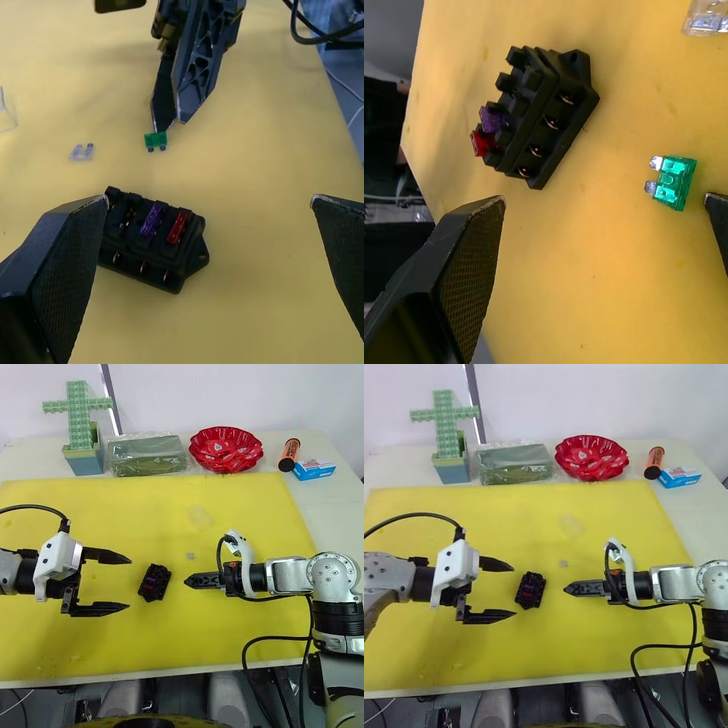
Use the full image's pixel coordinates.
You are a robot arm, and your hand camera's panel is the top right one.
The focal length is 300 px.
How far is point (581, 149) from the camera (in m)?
0.148
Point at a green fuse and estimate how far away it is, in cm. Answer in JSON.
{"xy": [672, 183], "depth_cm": 10.2}
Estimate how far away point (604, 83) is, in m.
0.140
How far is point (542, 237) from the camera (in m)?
0.164
